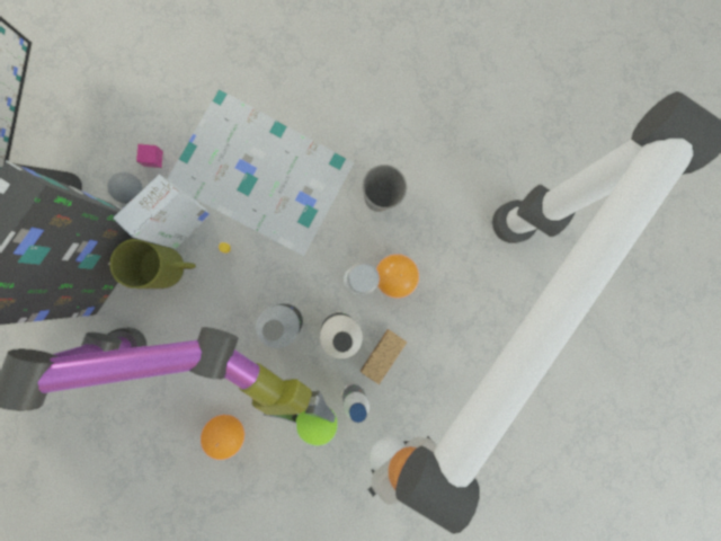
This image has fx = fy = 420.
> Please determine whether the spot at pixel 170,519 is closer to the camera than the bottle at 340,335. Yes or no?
no
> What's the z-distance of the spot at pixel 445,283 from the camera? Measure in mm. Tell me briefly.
832 mm.
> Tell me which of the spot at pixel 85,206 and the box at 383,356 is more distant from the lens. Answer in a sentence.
The box at 383,356 sits farther back.
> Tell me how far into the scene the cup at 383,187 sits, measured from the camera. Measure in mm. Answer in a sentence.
Its depth is about 827 mm.
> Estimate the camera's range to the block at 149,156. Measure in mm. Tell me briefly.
Somewhere near 764 mm.
